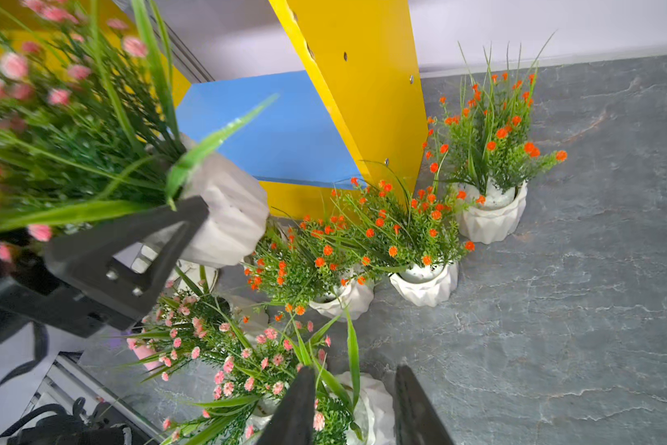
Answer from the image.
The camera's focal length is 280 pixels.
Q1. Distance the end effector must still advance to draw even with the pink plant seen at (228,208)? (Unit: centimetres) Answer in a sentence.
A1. The forward offset of the pink plant seen at (228,208) from the gripper's fingertips along the gripper's axis is 14.0 centimetres.

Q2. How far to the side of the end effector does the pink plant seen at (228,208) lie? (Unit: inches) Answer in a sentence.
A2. Centering the tool tip on the pink plant seen at (228,208) calls for a sideways translation of 3.9 inches left.

